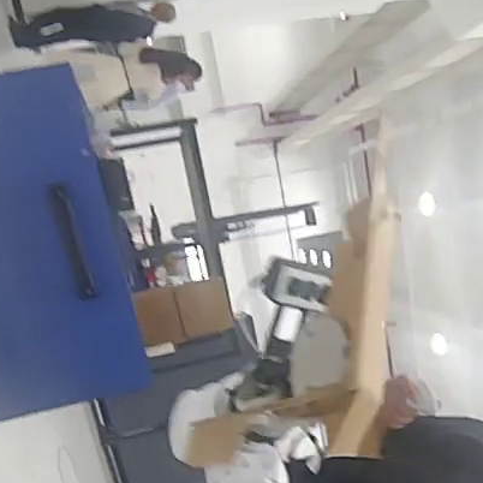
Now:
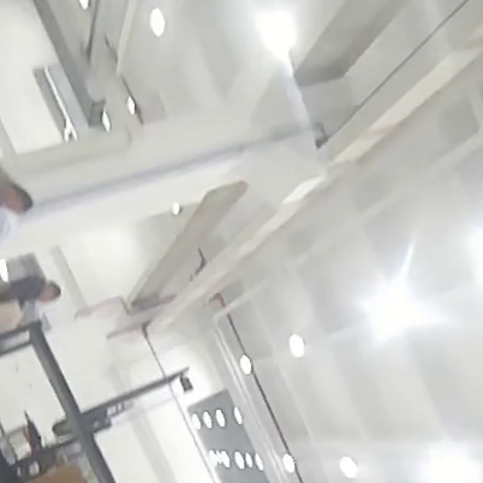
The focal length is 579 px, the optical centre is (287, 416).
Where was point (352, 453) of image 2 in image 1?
[447, 332]
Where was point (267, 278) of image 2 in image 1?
[419, 120]
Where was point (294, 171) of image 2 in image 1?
out of view
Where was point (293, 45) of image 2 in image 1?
out of view
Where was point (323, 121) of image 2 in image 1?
out of view
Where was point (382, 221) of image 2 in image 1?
out of view
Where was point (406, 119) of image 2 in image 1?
out of view
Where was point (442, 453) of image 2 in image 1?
out of view
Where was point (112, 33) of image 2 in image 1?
out of view
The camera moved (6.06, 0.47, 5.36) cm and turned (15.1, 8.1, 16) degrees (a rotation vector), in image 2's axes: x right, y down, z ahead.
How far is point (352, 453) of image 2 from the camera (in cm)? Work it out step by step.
Same point in image 1: (447, 332)
Lens distortion: small
Without the rotation = (447, 332) rotated by (-15.1, -8.1, -16) degrees = (354, 456)
Disparity in y = 456 - 453 = 3 px, too small to triangulate
Depth by eye ≈ 800.1 cm
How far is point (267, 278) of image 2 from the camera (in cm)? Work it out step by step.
Same point in image 1: (419, 120)
Lens distortion: small
Without the rotation = (419, 120) rotated by (-15.1, -8.1, -16) degrees = (270, 283)
Disparity in y = 283 - 278 = 5 px, too small to triangulate
Depth by eye ≈ 814.1 cm
